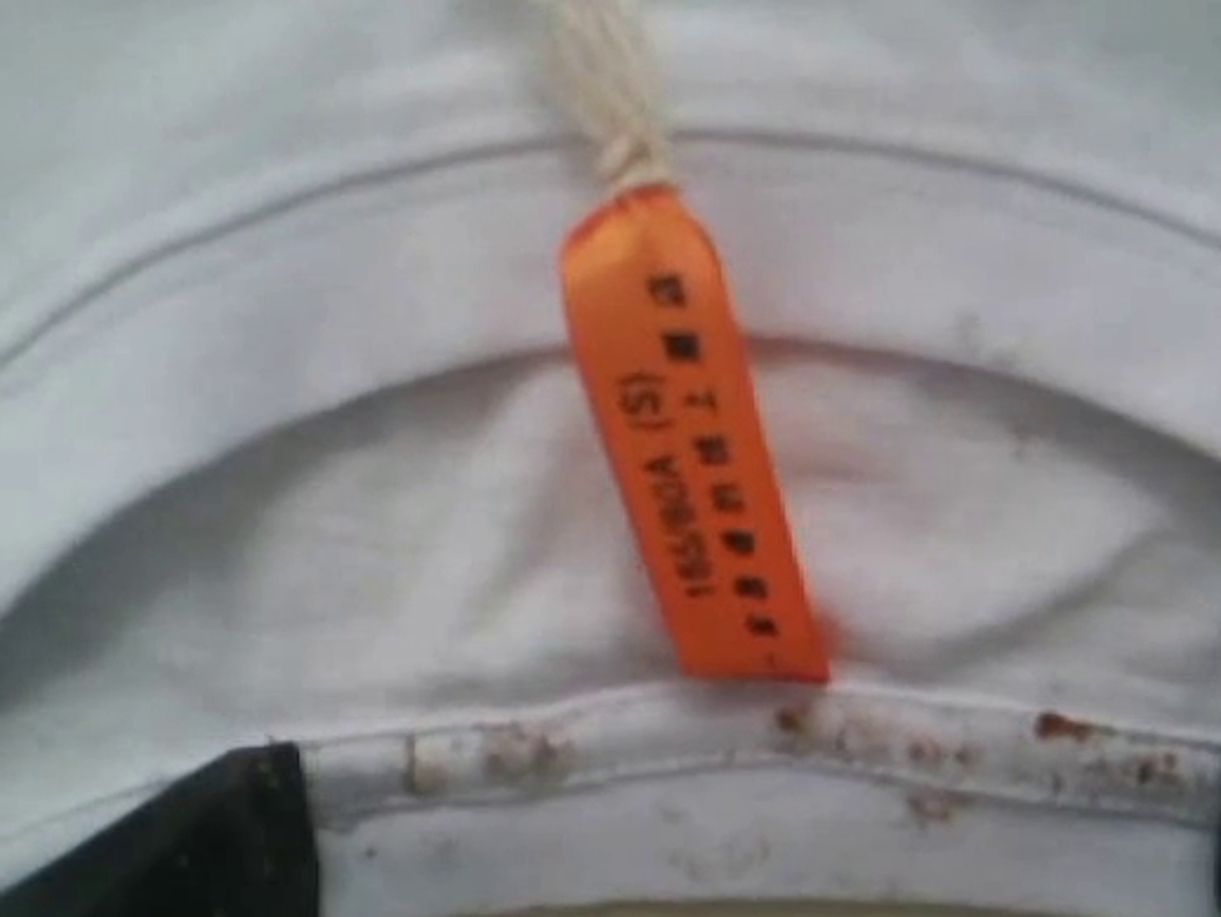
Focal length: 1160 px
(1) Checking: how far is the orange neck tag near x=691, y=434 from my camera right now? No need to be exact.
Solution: Roughly 9 cm.
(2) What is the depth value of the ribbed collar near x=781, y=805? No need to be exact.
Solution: Roughly 12 cm.
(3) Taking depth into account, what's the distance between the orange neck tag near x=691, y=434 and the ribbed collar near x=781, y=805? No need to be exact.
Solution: Roughly 5 cm.
